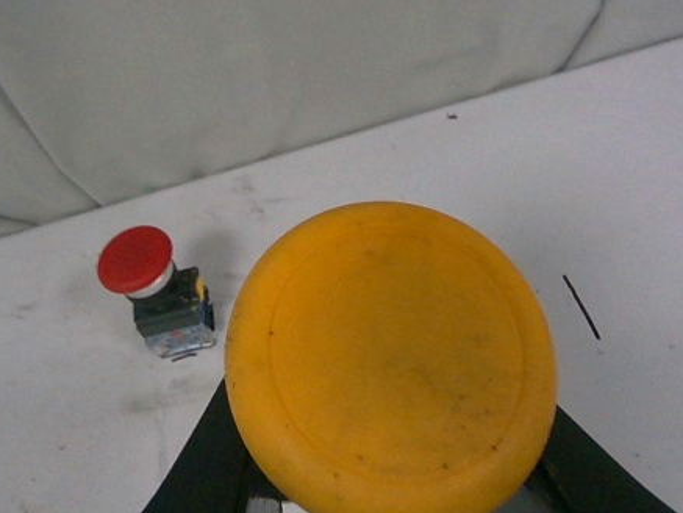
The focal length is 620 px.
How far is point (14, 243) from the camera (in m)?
0.433
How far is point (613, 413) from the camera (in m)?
0.275
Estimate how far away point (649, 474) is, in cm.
25.6
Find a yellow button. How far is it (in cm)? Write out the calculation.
Pixel: (391, 371)
Endpoints: (227, 369), (554, 369)
Apparent span = 554 − 227 = 327 px
Actual span ≈ 3.5 cm
Distance = focal length × actual span ÷ apparent span = 620 × 3.5 ÷ 327 = 6.6 cm
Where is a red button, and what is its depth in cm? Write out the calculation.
Pixel: (135, 257)
Endpoints: (102, 281), (168, 236)
Apparent span = √((168 − 102)² + (281 − 236)²) = 80 px
Actual span ≈ 3.7 cm
Distance = focal length × actual span ÷ apparent span = 620 × 3.7 ÷ 80 = 28.7 cm
